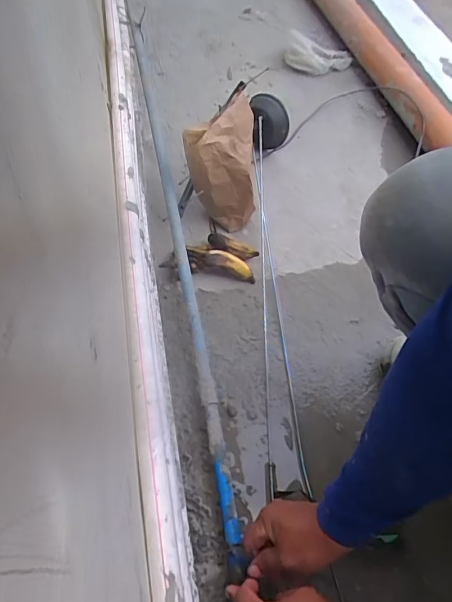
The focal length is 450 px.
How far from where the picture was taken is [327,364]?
75.6 centimetres

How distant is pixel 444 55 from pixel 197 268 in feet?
3.67

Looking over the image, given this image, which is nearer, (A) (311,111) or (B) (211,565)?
(B) (211,565)

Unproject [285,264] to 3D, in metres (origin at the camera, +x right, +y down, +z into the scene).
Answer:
(0.115, -0.070, 0.867)

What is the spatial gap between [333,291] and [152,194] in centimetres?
40.6

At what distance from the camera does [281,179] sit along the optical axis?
0.98 m

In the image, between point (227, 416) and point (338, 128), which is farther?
point (338, 128)

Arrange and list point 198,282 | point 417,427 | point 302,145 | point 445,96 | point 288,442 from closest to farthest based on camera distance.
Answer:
1. point 417,427
2. point 288,442
3. point 198,282
4. point 302,145
5. point 445,96

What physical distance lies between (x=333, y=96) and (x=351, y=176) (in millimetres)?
291

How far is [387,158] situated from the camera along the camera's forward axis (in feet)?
3.53

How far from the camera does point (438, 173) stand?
0.41m

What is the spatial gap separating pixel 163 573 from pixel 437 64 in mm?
1516

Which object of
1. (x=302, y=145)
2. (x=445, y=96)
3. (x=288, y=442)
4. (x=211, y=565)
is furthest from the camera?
(x=445, y=96)

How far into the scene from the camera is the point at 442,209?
398 mm

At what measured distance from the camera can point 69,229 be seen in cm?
49.6

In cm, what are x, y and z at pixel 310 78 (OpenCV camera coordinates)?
(23.1, -61.0, 123.6)

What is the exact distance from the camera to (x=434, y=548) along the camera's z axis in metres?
0.61

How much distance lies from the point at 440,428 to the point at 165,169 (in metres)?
0.62

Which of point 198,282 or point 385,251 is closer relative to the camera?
point 385,251

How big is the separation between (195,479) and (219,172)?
49.9 cm

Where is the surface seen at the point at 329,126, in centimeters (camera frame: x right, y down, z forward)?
(25.9, -43.8, 112.6)

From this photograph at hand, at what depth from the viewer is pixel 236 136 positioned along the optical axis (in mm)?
768

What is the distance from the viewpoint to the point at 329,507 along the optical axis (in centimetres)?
47.8
